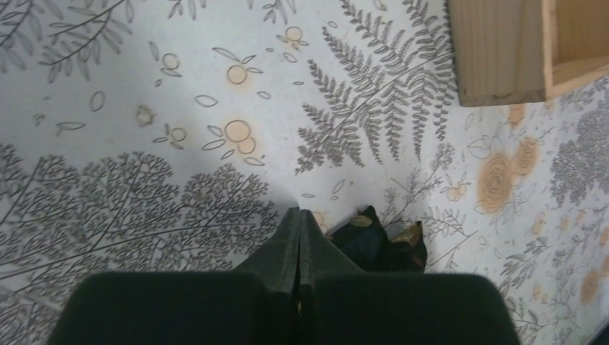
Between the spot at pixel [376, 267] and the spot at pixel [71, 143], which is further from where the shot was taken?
the spot at pixel [376, 267]

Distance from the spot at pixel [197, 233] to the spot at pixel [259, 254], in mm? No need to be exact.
54 millimetres

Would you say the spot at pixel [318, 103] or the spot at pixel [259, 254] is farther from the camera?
the spot at pixel [318, 103]

